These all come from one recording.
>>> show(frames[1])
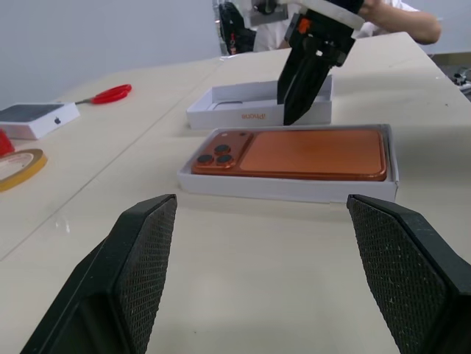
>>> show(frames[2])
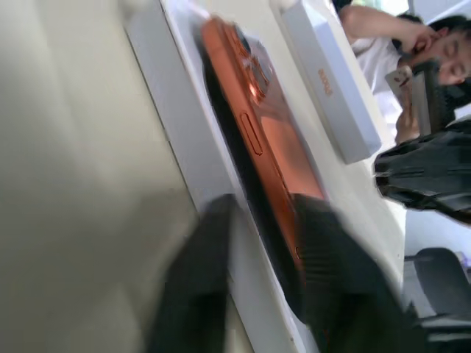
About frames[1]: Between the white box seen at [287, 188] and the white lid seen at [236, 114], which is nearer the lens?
The white box.
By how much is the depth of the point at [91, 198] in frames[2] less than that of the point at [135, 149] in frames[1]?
27.6 centimeters.
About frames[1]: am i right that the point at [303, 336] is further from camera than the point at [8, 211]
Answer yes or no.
No.
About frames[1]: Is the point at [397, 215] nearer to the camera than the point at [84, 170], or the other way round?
The point at [397, 215].
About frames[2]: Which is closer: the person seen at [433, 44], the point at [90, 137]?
The point at [90, 137].
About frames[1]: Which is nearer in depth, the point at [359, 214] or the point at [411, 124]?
The point at [359, 214].
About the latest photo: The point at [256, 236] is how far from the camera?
9.9 centimeters.
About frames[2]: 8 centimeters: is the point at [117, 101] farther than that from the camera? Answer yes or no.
Yes.
